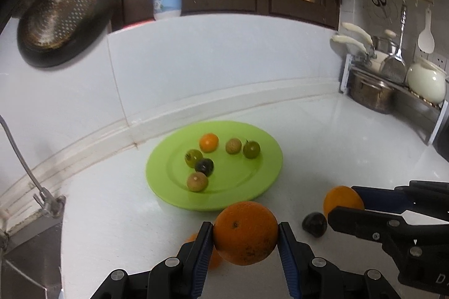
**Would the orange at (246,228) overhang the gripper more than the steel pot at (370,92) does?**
No

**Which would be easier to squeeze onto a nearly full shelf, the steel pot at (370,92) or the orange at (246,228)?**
The orange

